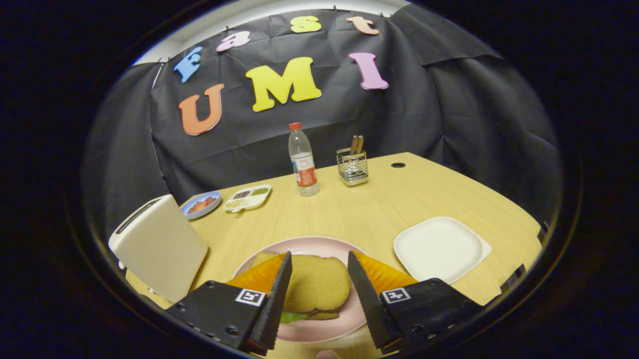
> Which is at less depth: the square white tray at (440,248) or pixel (228,123)?
A: pixel (228,123)
B: the square white tray at (440,248)
B
> When you look at this photo, can you tell me which of the two, pixel (328,190) or pixel (203,171), is positioned farther away from the camera that took it?
A: pixel (203,171)
B: pixel (328,190)
A
> How far does pixel (404,109) lie from the point of view of this shot?
A: 0.24 m
B: 0.75 m
C: 0.35 m
D: 0.51 m
B
> How much extra distance from the camera does pixel (331,136) have compared with pixel (200,253)?
A: 0.93 m
B: 0.56 m
C: 1.52 m
B
> Give the depth of pixel (450,129) relative to the camera.
A: 0.69 m
B: 0.37 m
A
> What's the length of the vector from pixel (328,190) to the square white tray at (440,248)?
A: 0.18 m
B: 0.04 m
C: 0.36 m
D: 0.09 m
C
